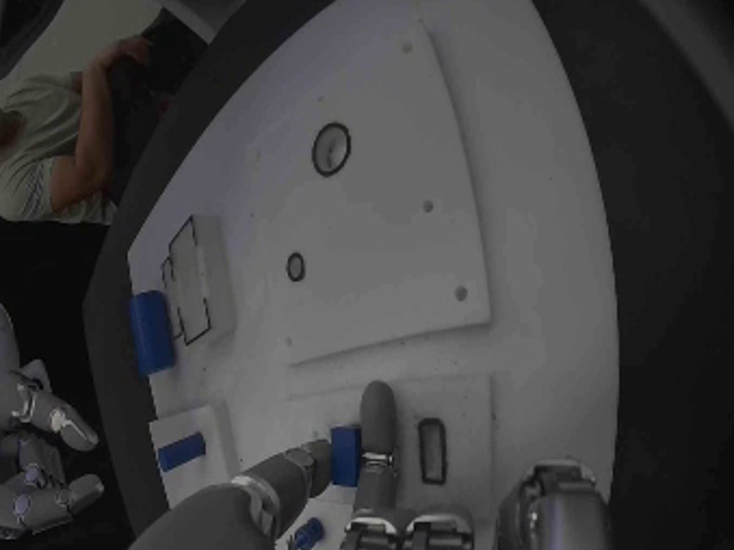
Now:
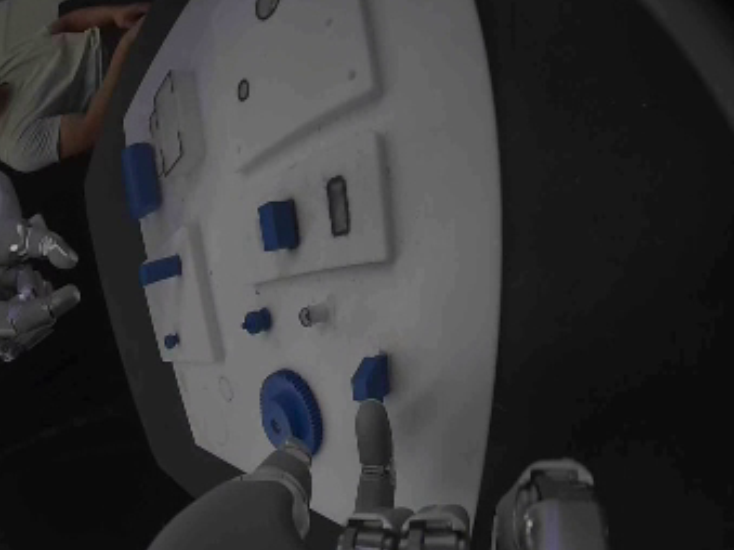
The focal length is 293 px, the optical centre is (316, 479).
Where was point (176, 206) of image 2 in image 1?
[196, 374]
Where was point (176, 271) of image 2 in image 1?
[199, 452]
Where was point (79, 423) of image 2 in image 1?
[72, 540]
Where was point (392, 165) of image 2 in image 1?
[498, 410]
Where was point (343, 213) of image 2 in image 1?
[438, 460]
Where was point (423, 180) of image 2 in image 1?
[532, 434]
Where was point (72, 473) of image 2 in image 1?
out of view
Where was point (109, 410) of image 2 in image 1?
[104, 528]
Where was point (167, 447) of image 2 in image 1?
out of view
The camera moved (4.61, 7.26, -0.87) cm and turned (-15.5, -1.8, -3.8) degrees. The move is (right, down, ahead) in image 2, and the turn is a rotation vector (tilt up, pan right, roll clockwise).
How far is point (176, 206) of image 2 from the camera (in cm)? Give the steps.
Same point in image 1: (196, 374)
Lens distortion: too large to triangulate
Depth: about 22.0 cm
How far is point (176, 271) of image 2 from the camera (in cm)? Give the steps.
Same point in image 1: (199, 452)
Lens distortion: too large to triangulate
Depth: about 23.1 cm
